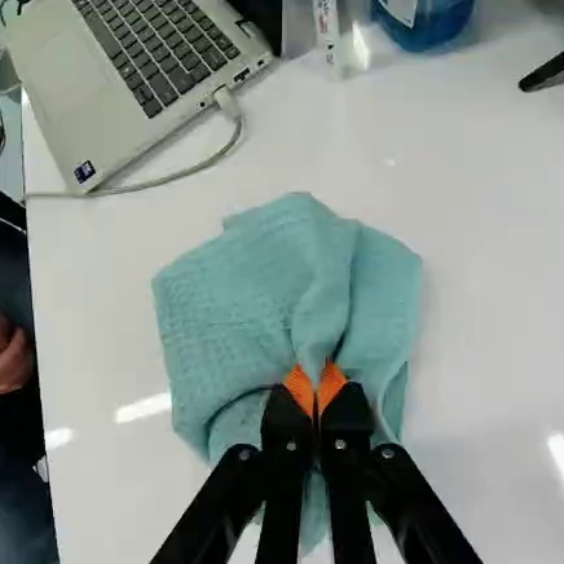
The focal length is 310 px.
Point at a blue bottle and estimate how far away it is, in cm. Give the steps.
Pixel: (426, 20)
Edge pixels: (380, 25), (466, 25)
Apparent size = 466 - 380 = 86 px
Physical size ≈ 6.9 cm
Depth = focal length * physical size / apparent size = 310 * 6.9 / 86 = 24.9 cm
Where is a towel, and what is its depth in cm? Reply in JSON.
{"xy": [256, 303], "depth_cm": 17.5}
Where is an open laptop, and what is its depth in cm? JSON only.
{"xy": [161, 64], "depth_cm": 28.7}
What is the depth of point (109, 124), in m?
0.281
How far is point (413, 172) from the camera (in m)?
0.236
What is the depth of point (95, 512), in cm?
21.3
